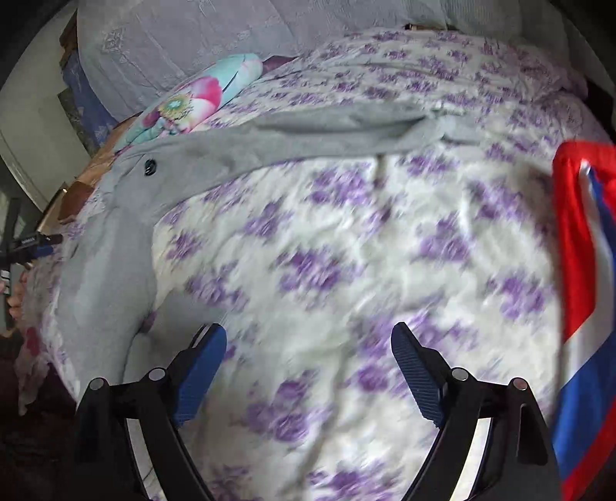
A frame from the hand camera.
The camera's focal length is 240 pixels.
Straight-line distance, the grey sweatpants at (269,135) to the spot at pixel (359,464): 369mm.
The actual distance between the spot at pixel (459,323) and the spot at pixel (186,289) is close to 215mm.
The spot at pixel (405,361) lies at roughly 91mm from the camera.
The image puts the spot at pixel (287,334) at a depth of 148mm.
The camera's distance to the spot at pixel (186,289) is greater than its distance to the spot at pixel (393,421) by 85mm.
The camera sees the grey sweatpants at (269,135) at a depth of 300mm.
